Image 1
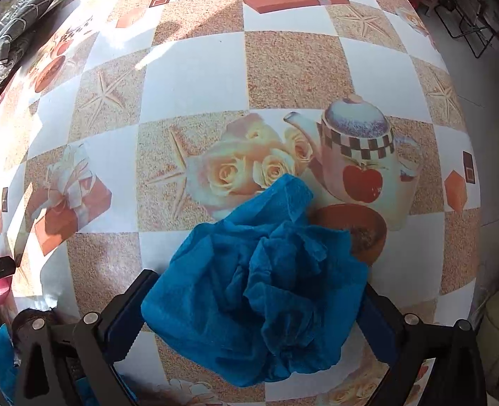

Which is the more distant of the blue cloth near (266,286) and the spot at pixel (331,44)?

the spot at pixel (331,44)

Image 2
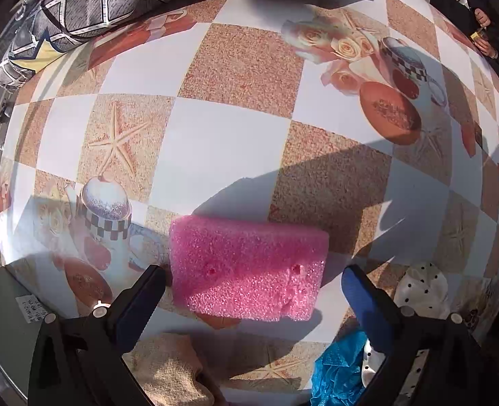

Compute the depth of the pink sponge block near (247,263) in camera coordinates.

3.5 inches

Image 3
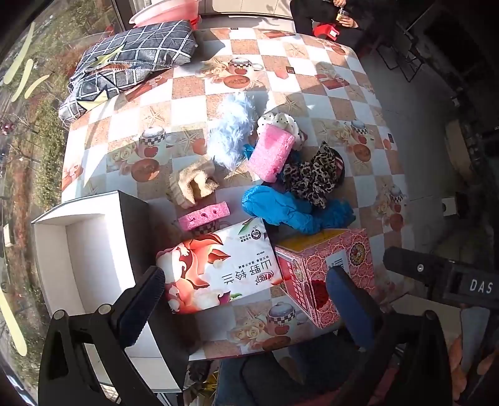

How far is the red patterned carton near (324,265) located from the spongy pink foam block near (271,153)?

5.9 inches

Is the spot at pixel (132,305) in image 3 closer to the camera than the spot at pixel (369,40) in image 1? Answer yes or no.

yes

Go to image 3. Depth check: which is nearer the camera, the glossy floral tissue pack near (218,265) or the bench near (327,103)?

the glossy floral tissue pack

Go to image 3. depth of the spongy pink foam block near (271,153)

9.1 inches

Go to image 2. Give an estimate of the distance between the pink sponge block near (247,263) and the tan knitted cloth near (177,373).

2.9 inches

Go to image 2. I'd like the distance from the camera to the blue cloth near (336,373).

3.6 inches

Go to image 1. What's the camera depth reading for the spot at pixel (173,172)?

4.4 inches

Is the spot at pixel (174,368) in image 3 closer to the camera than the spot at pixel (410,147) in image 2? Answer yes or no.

no

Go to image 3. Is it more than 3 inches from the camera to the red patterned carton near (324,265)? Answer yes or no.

yes

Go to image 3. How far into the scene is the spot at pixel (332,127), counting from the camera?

13.3 inches

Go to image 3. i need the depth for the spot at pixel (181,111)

11.9 inches

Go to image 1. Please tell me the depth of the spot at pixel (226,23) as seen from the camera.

4.5 inches

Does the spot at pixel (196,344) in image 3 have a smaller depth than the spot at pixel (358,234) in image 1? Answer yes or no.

no

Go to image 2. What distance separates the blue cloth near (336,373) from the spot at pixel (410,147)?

6.1 inches

